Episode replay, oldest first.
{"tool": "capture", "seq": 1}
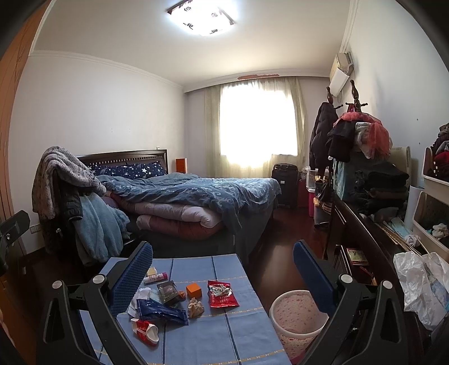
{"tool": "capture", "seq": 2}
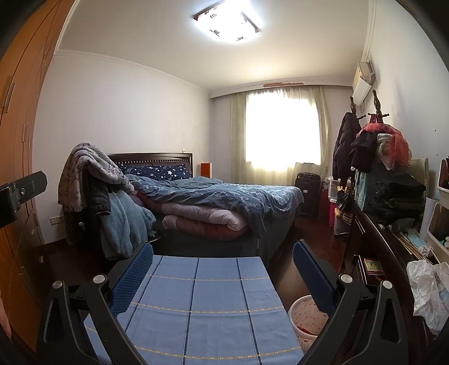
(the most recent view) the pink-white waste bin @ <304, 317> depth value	526 mm
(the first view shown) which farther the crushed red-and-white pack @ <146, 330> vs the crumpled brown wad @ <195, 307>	the crumpled brown wad
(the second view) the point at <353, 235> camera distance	1088 mm
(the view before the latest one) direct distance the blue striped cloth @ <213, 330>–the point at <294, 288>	977 mm
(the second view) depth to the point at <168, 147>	2912 mm
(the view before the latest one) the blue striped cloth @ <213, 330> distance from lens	327 mm
